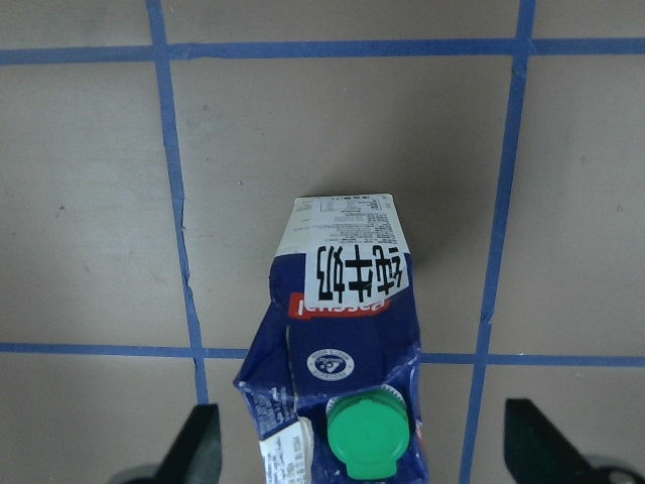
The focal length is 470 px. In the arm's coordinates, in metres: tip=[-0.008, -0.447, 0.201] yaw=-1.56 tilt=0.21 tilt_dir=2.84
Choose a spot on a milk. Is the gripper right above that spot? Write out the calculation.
Milk: at (348, 334)
Spot straight below the gripper: (358, 394)
Offset right in the image ≈ -0.005 m
Offset up in the image ≈ 0.008 m
Image right, in the arm's axes = (cos(yaw), sin(yaw)) = (cos(-1.56), sin(-1.56)) = (0.011, -1.000)
Image up, in the arm's axes = (-sin(yaw), cos(yaw)) = (1.000, 0.011)
Move = offset right × image right + offset up × image up = -0.005 × (0.011, -1.000) + 0.008 × (1.000, 0.011) = (0.008, 0.005) m
Goal = tip + move = (-0.008, -0.447) + (0.008, 0.005) = (0.000, -0.442) m
Length of the move = √(0.008² + 0.005²) = 0.009 m
Lined up (within 0.02 m)? 0.009 < 0.02, so yes
